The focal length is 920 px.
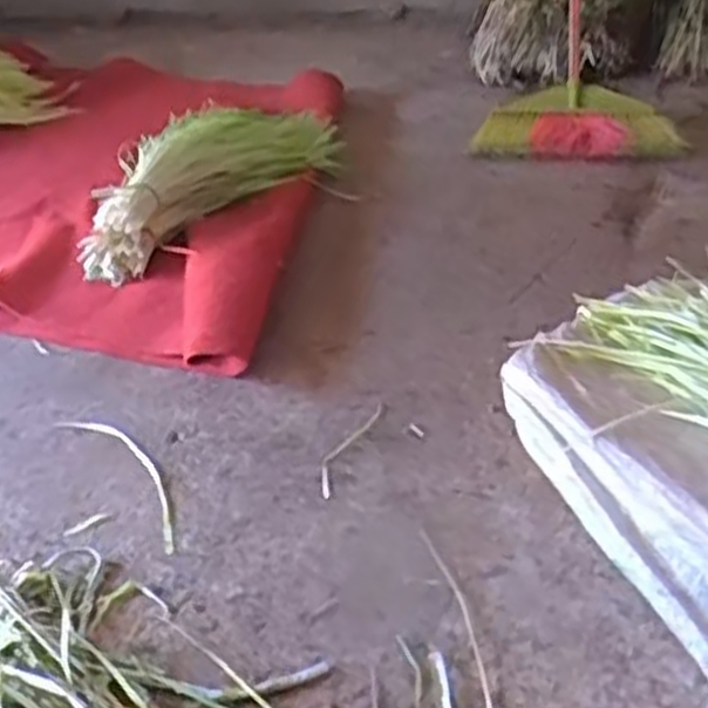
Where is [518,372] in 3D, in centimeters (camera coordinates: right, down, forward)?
(18.9, 2.1, 105.3)

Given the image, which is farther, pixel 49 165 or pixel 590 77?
pixel 49 165

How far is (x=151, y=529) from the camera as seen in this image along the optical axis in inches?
42.92

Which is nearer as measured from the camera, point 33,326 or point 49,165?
point 33,326

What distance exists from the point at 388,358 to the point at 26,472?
0.505m

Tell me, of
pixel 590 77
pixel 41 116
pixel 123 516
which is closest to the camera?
pixel 123 516

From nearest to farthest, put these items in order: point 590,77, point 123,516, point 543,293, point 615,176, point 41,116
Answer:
point 123,516 < point 543,293 < point 615,176 < point 590,77 < point 41,116

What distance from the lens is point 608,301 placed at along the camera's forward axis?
110.6 cm

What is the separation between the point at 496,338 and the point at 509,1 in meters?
1.033

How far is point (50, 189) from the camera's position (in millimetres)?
1922

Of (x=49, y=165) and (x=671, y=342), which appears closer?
(x=671, y=342)

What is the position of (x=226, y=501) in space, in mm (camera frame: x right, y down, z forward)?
(-152, 176, 1120)

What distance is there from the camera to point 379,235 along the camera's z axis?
1.615 meters

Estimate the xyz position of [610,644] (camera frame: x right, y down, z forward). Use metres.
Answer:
(0.253, 0.287, 0.909)

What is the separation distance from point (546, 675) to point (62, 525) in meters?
0.583

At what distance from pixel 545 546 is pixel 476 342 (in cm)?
39.8

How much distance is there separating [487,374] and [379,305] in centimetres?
25.8

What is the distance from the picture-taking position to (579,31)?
6.176 ft

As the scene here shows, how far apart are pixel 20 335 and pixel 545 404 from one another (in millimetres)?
872

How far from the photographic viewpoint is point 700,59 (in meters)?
1.692

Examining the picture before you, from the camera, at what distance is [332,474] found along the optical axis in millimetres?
1145

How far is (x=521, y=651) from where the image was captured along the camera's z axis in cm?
91.2

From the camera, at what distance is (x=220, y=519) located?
1097 millimetres
